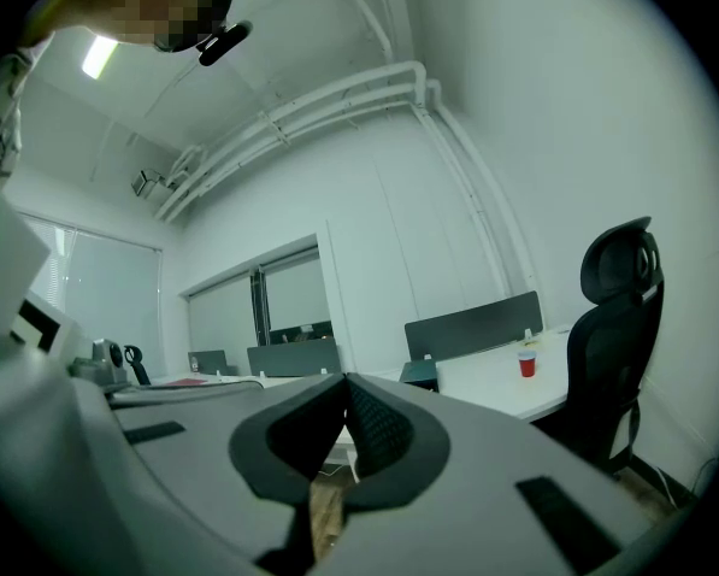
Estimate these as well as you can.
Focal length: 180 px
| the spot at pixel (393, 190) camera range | 1.23 m. |
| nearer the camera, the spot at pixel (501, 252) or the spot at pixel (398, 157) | The spot at pixel (501, 252). |
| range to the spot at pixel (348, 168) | 1.34 m. |
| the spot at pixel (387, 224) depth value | 1.21 m. |
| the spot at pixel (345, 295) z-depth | 1.23 m. |
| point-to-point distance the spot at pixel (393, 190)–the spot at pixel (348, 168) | 0.45 m. |
